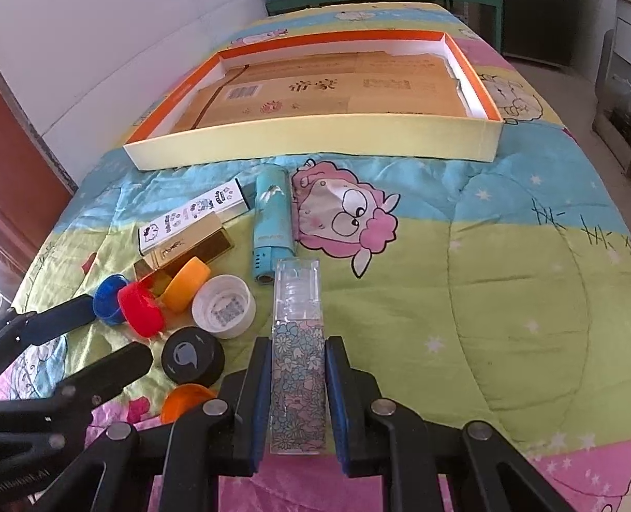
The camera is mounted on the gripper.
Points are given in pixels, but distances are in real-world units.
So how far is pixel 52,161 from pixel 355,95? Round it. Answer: roughly 0.33 metres
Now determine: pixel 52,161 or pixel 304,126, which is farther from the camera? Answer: pixel 52,161
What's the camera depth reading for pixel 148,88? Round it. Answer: roughly 0.39 metres
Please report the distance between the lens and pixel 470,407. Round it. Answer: roughly 0.11 metres
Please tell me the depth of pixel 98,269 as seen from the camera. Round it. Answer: roughly 0.19 metres
